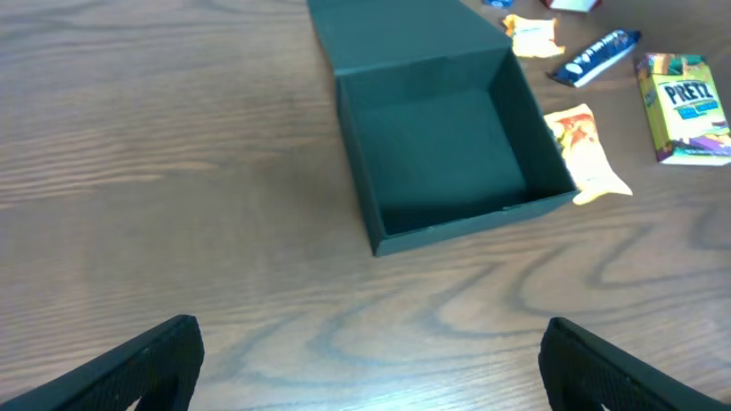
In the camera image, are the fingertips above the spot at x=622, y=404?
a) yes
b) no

a)

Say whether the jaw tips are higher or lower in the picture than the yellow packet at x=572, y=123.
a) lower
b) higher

a)

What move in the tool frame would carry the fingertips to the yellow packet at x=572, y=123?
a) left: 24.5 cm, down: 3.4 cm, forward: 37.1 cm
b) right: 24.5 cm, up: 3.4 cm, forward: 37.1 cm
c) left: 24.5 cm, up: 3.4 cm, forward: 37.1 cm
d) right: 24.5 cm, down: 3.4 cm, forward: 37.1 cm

d)

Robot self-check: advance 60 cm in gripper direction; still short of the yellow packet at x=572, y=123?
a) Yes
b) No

b)

